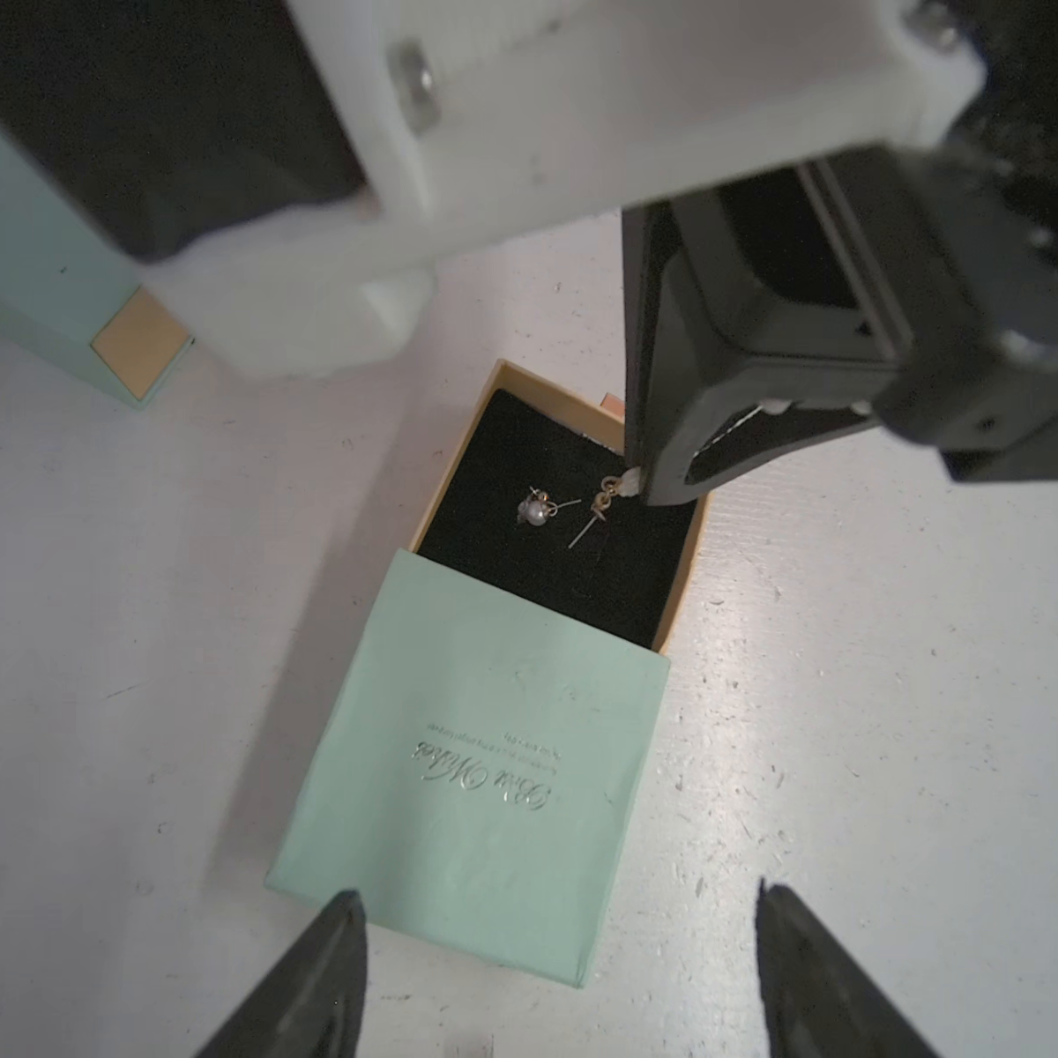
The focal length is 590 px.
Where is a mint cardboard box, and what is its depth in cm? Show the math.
Location: (464, 802)
Opposite edges: (369, 617), (653, 726)
Size in the image = √((653 − 369)² + (726 − 617)²) = 304 px
Physical size ≈ 8.9 cm
Distance = focal length × physical size / size in the image = 590 × 8.9 / 304 = 17.3 cm
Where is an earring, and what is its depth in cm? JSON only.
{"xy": [540, 509], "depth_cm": 20.9}
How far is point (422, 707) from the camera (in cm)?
16.3
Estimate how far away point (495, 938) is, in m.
0.155
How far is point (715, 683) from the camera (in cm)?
22.0
